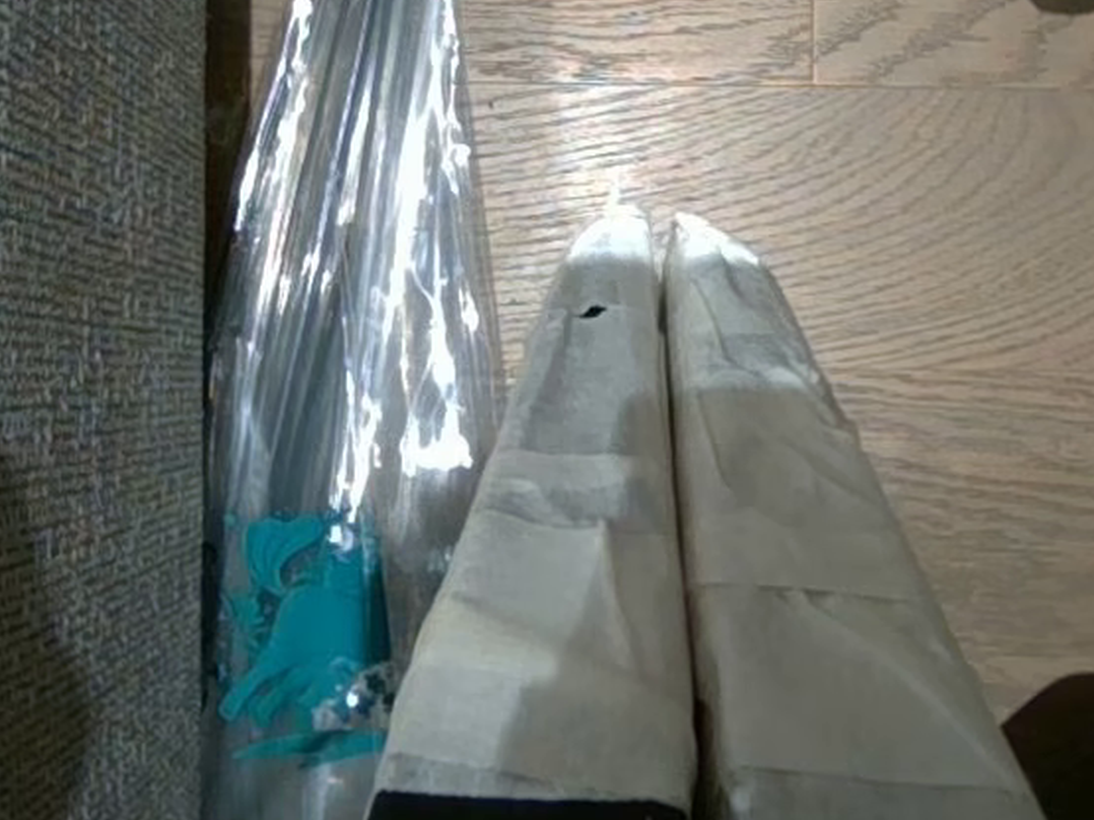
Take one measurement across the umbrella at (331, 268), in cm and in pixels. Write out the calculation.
Physical size ~ 11.3 cm
Edge pixels: (227, 266), (487, 271)
Size in pixels = sqrt((487 - 227)**2 + (271 - 266)**2) = 260 px
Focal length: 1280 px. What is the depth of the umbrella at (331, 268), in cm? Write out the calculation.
Depth = focal length * physical size / size in pixels = 1280 * 11.3 / 260 = 55.6 cm
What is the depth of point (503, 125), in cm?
59.5
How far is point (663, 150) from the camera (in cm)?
59.3
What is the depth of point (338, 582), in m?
0.498
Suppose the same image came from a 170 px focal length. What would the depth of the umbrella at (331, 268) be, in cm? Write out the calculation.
Depth = focal length * physical size / size in pixels = 170 * 11.3 / 260 = 7.4 cm
